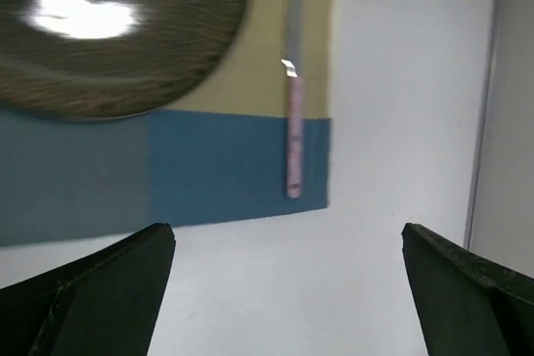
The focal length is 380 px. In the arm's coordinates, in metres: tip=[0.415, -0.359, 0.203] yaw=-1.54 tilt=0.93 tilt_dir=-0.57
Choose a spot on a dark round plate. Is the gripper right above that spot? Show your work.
Dark round plate: at (100, 32)
Spot straight below the gripper: (149, 179)
Gap right in the picture ≈ -0.028 m
Gap up in the picture ≈ 0.103 m
Picture right, in the arm's axes = (cos(yaw), sin(yaw)) = (cos(-1.54), sin(-1.54)) = (0.031, -1.000)
Picture up, in the arm's axes = (-sin(yaw), cos(yaw)) = (1.000, 0.031)
Move = gap right · picture right + gap up · picture up = -0.028 · (0.031, -1.000) + 0.103 · (1.000, 0.031) = (0.102, 0.031) m
Goal = tip + move = (0.415, -0.359) + (0.102, 0.031) = (0.517, -0.328) m
Length of the move = √(0.102² + 0.031²) = 0.107 m
Lined up (within 0.02 m)? 0.107 ≥ 0.02, so no
